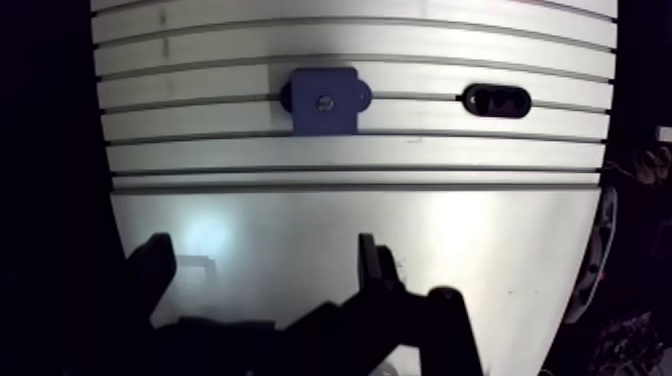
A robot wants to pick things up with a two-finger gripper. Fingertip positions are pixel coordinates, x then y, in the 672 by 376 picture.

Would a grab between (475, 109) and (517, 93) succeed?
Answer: No

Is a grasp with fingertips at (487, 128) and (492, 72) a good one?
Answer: Yes

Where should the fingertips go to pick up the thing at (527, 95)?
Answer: [[495, 125], [502, 77]]

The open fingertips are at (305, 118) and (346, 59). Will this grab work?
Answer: No

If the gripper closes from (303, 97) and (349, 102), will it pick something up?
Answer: No

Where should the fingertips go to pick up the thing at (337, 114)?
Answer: [[289, 100], [364, 100]]

